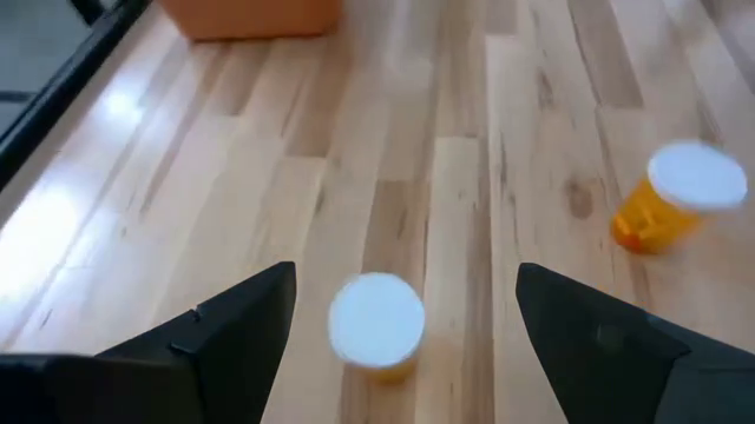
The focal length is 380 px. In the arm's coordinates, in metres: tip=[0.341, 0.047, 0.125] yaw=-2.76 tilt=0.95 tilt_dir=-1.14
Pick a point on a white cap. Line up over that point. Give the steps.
White cap: at (375, 319)
Going straight down, the gripper lands at: (416, 349)
Offset right in the image ≈ -0.018 m
Offset up in the image ≈ 0.014 m
Image right, in the arm's axes = (cos(yaw), sin(yaw)) = (cos(-2.76), sin(-2.76)) = (-0.928, -0.372)
Image up, in the arm's axes = (-sin(yaw), cos(yaw)) = (0.372, -0.928)
Move = offset right · image right + offset up · image up = -0.018 · (-0.928, -0.372) + 0.014 · (0.372, -0.928) = (0.022, -0.006) m
Goal = tip + move = (0.341, 0.047) + (0.022, -0.006) = (0.363, 0.041) m
Distance to move = √(0.022² + (-0.006)²) = 0.023 m
Lined up already (within 0.02 m)? 0.023 ≥ 0.02, so no
